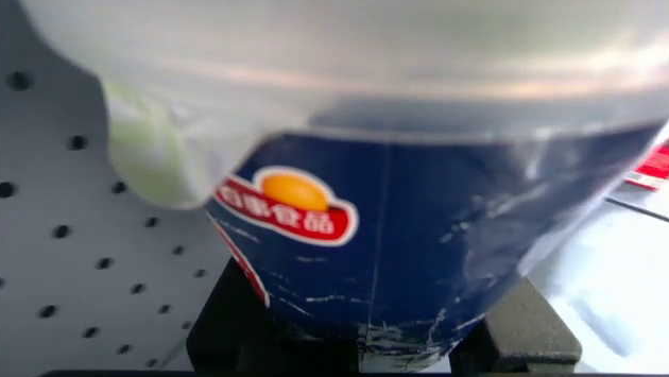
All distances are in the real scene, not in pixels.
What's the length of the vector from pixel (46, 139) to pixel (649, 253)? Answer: 14.8 inches
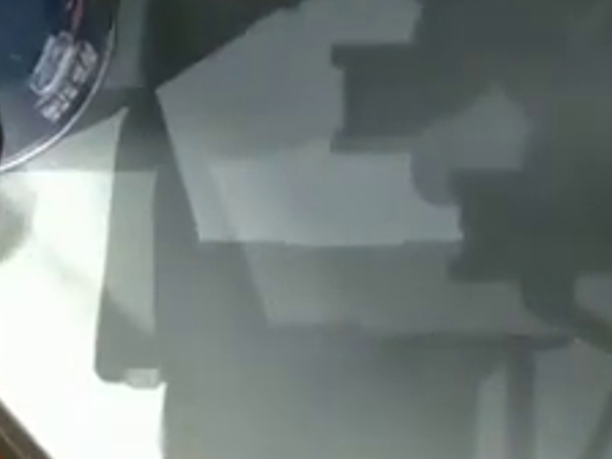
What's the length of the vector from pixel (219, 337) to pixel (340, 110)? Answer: 2.3 inches
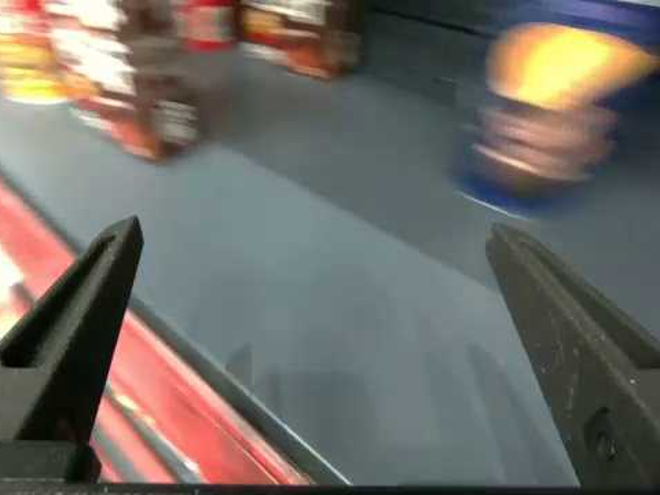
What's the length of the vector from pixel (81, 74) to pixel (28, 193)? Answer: 3.4 inches
